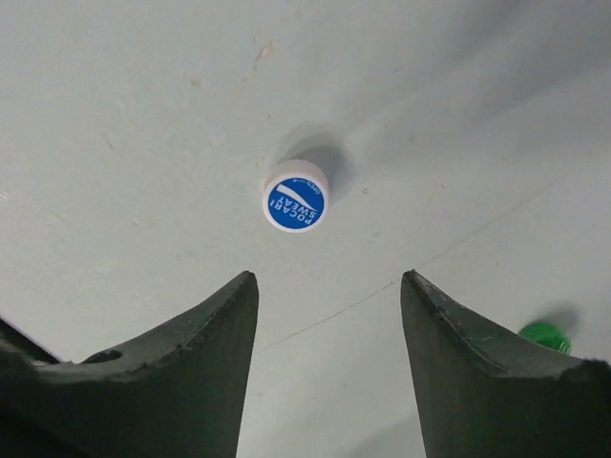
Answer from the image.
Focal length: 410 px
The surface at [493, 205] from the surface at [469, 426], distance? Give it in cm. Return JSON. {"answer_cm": 15.0}
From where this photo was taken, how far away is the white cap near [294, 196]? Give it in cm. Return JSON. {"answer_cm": 17.6}
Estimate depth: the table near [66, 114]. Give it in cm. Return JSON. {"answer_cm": 17.3}
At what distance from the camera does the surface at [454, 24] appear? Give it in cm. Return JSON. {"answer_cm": 16.0}
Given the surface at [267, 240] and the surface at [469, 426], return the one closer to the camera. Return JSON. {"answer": "surface at [469, 426]"}
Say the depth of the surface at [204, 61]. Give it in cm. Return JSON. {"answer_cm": 16.5}
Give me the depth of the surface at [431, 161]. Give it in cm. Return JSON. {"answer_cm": 18.7}
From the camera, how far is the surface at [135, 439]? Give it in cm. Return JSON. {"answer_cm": 6.3}
